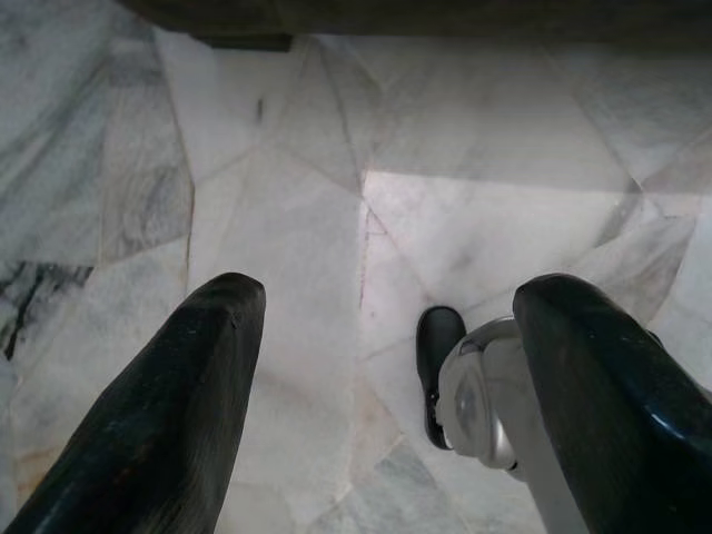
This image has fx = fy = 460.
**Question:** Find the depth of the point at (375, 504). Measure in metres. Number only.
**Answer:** 0.642

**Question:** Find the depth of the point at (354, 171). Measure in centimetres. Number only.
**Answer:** 64.1

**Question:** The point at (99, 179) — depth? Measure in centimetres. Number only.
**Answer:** 67.7

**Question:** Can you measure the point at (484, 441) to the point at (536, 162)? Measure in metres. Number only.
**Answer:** 0.456

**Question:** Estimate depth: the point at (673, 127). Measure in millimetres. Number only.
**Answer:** 607

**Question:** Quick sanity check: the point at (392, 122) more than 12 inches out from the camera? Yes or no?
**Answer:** Yes.

